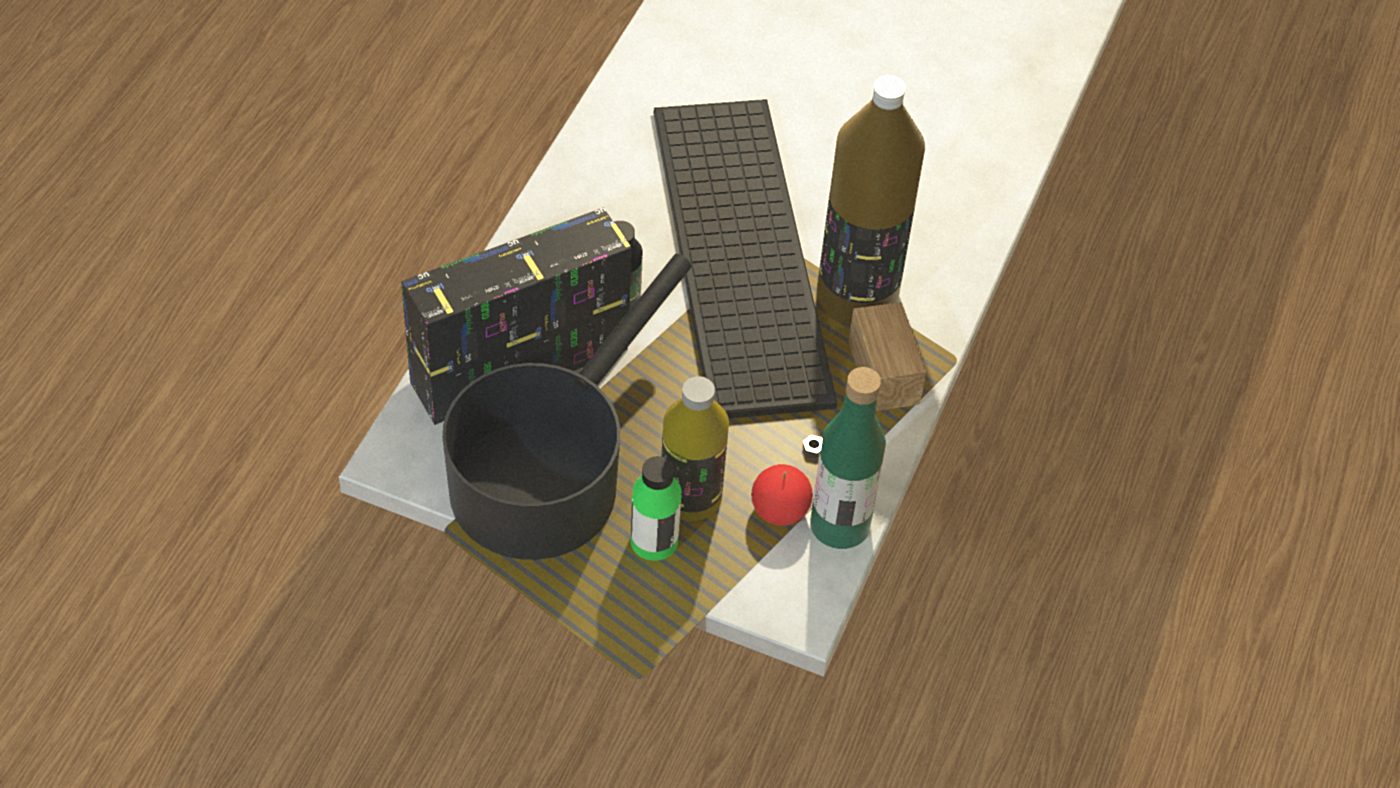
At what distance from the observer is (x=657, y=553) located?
87.60 inches

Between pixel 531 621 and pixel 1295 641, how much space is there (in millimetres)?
1027

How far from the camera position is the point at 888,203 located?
7.454 feet

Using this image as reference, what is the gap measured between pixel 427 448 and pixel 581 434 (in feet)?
0.506

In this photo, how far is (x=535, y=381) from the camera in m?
2.271

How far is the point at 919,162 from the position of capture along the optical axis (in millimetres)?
2253

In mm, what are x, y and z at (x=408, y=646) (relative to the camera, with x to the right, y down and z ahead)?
(-384, 332, 3034)

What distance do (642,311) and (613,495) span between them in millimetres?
186

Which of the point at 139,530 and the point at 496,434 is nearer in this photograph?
the point at 496,434

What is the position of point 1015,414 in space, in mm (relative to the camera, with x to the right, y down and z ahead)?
(454, 29, 3315)

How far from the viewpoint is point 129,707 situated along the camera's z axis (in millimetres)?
2960

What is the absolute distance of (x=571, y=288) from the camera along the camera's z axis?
2264 millimetres

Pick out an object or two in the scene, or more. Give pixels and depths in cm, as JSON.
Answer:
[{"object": "bottle", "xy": [655, 510], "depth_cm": 216.8}, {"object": "box", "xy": [516, 307], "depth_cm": 224.3}]

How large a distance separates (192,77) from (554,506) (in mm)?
1741

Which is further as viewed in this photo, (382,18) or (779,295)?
(382,18)

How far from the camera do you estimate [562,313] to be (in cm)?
228.7

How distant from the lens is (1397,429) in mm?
3330

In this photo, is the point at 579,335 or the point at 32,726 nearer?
the point at 579,335
